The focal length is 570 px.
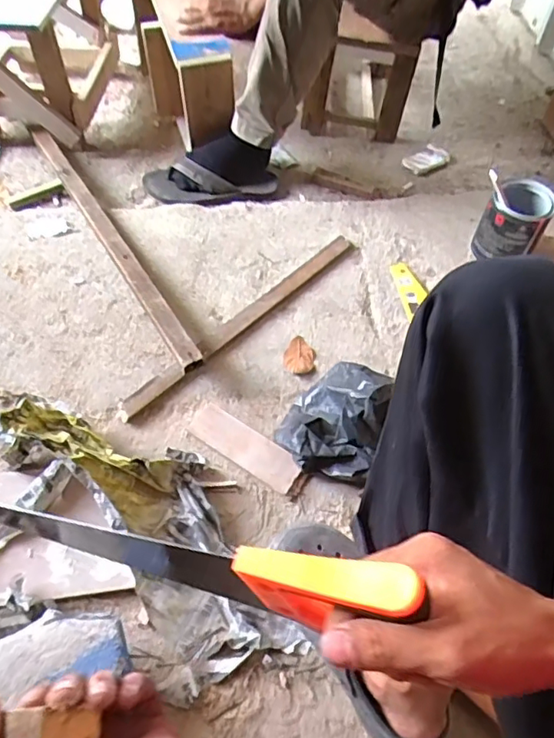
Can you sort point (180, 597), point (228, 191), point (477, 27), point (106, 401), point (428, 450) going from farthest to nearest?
point (477, 27) → point (228, 191) → point (106, 401) → point (180, 597) → point (428, 450)

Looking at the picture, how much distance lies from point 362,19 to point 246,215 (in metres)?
0.413

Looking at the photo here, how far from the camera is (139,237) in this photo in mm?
1061

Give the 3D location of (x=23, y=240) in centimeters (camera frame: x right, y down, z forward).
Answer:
(-45.7, -23.1, 104.0)

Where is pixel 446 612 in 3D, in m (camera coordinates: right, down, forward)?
(0.082, 0.118, 0.271)

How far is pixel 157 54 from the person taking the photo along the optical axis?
3.851ft

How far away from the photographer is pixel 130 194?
1186 millimetres

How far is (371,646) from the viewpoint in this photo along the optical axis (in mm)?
267

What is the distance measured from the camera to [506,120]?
1.430 m

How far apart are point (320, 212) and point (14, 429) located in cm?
69.3

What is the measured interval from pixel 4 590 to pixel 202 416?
1.088 ft

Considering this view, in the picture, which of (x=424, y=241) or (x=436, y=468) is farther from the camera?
(x=424, y=241)

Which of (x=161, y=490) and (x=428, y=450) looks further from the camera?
(x=161, y=490)

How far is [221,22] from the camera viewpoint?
1053mm

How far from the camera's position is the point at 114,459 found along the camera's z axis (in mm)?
744

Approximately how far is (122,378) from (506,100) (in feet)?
4.066

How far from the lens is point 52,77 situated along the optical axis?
1.131 metres

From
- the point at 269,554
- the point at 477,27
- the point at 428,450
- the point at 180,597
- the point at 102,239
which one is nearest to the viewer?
the point at 269,554

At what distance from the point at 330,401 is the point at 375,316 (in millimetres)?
223

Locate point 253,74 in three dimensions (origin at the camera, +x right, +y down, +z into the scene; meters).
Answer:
(-0.038, -0.486, 0.950)

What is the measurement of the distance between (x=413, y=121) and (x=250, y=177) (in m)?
0.458

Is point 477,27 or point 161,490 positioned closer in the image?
point 161,490

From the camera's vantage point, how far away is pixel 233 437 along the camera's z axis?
2.696 ft
